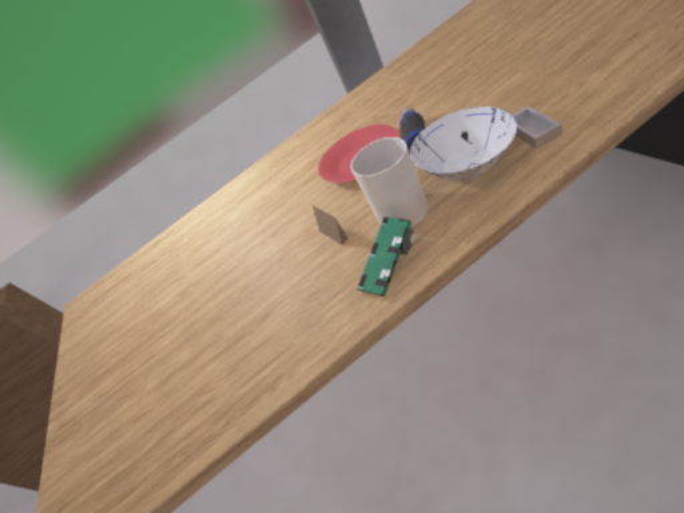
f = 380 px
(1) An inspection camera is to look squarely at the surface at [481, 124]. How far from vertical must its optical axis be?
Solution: 52 deg
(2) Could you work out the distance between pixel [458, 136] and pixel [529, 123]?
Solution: 11.5 cm
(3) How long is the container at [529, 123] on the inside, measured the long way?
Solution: 7.2 cm
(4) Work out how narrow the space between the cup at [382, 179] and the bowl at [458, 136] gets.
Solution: 1.1 cm
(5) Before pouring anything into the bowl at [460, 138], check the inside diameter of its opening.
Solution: 16.5 cm
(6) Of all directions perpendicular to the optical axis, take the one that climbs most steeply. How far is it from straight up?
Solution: 42 deg
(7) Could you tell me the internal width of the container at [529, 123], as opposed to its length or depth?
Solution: 3.3 cm
